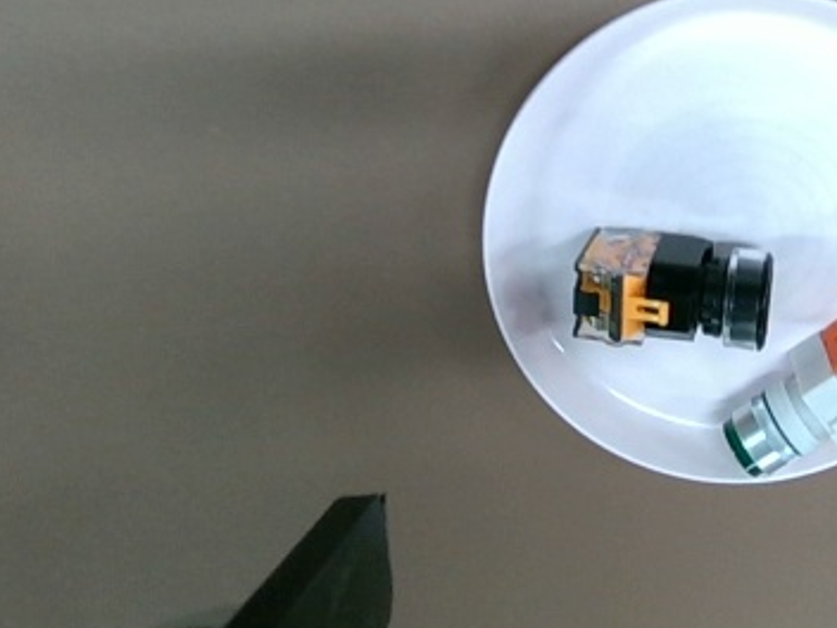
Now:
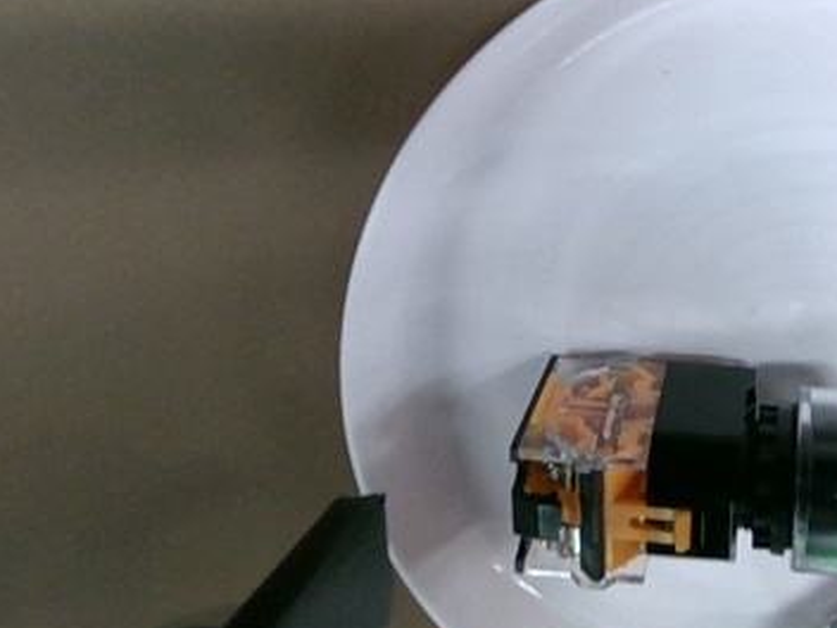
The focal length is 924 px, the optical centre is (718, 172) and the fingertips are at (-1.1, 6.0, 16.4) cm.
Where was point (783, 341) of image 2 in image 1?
[730, 228]
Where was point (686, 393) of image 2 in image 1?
[670, 246]
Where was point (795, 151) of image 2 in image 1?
[742, 117]
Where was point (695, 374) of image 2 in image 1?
[677, 239]
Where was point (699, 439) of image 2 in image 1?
[675, 266]
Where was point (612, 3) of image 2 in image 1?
[641, 29]
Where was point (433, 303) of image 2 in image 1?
[532, 196]
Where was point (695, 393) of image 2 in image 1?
[675, 246]
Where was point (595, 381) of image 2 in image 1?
[620, 241]
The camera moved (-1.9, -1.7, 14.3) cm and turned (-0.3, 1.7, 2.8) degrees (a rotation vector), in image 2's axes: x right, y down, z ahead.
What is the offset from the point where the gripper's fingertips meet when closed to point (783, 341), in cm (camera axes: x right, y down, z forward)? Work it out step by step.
Same point in image 1: (730, 228)
Lens distortion: small
With the camera's turn undone = (730, 228) rotated by (0.3, -1.7, -2.8) degrees = (705, 223)
Disparity in y = 223 − 341 = -118 px
Pixels from centre = 223 − 172 = 51 px
Depth = (focal length × move down − pixels from centre × move ahead) / disparity = (924 × (-1.7) − 51 × 14.3) / (-118) = (-1570.8 − 729.3) / (-118) = -2300.1 / (-118) = 19.5 cm
Right of the camera = (x − centre x) × depth / focal length = (783 − 718) × 19.5 / 924 = 1.4 cm
Down from the camera = (y − centre y) × depth / focal length = (341 − 172) × 19.5 / 924 = 3.6 cm
From the fingertips = (right, down, depth) − fingertips = (1.4, 3.6, 19.5) − (-1.1, 6.0, 16.4) = (2.5, -2.4, 3.1) cm
Between the fingers? no
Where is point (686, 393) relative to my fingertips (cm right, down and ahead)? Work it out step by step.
Same point in image 1: (670, 246)
Lens distortion: small
With the camera's turn undone = (670, 246) rotated by (0.3, -1.7, -2.8) degrees = (646, 244)
Disparity in y = 244 − 393 = -149 px
Pixels from centre = 244 − 172 = 72 px
Depth = (focal length × move down − pixels from centre × move ahead) / disparity = (924 × (-1.7) − 72 × 14.3) / (-149) = (-1570.8 − 1029.6) / (-149) = -2600.4 / (-149) = 17.5 cm
Right of the camera = (x − centre x) × depth / focal length = (686 − 718) × 17.5 / 924 = -0.6 cm
Down from the camera = (y − centre y) × depth / focal length = (393 − 172) × 17.5 / 924 = 4.2 cm
From the fingertips = (right, down, depth) − fingertips = (-0.6, 4.2, 17.5) − (-1.1, 6.0, 16.4) = (0.5, -1.8, 1.1) cm
Between the fingers? maybe
